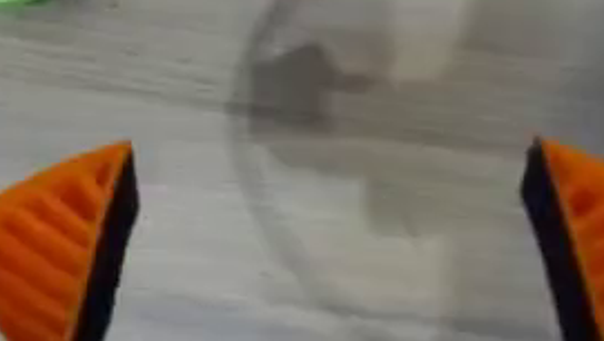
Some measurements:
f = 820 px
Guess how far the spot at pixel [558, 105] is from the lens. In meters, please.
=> About 0.37 meters from the camera.
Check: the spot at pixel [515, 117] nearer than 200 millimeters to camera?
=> nope
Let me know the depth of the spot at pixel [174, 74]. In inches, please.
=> Maybe 15 inches.
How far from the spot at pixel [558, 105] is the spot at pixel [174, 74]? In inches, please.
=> Roughly 7 inches.
